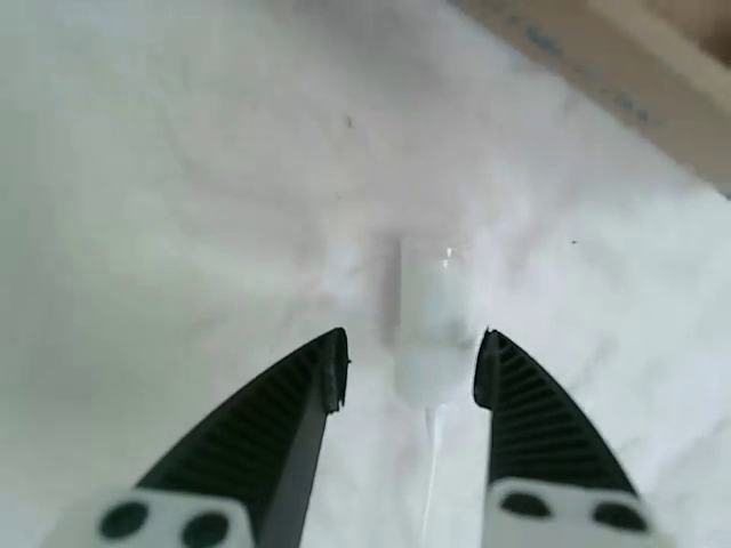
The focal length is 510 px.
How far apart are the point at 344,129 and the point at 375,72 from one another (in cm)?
1.6

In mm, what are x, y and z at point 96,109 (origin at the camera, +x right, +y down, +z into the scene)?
(-70, -42, 130)

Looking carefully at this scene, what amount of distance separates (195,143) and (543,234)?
96mm

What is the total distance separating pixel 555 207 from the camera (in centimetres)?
14.0

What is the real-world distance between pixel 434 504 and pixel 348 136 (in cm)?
12.1

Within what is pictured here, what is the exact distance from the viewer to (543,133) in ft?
0.439

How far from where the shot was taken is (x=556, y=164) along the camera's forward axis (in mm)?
136

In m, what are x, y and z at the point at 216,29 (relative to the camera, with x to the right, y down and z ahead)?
(-0.038, -0.059, 0.125)

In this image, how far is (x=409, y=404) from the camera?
0.521 feet

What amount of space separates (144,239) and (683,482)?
0.183m

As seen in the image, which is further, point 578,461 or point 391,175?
point 391,175

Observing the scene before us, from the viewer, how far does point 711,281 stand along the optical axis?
0.146m

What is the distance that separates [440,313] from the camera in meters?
0.149

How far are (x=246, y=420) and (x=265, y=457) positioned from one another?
0.011 metres

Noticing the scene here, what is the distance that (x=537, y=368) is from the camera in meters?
0.115

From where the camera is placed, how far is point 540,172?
0.137 meters

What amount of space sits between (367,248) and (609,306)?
72mm

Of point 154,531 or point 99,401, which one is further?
point 99,401

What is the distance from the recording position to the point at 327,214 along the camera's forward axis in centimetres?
14.0

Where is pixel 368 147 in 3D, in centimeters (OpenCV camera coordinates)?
(-0.2, -3.3, 13.4)
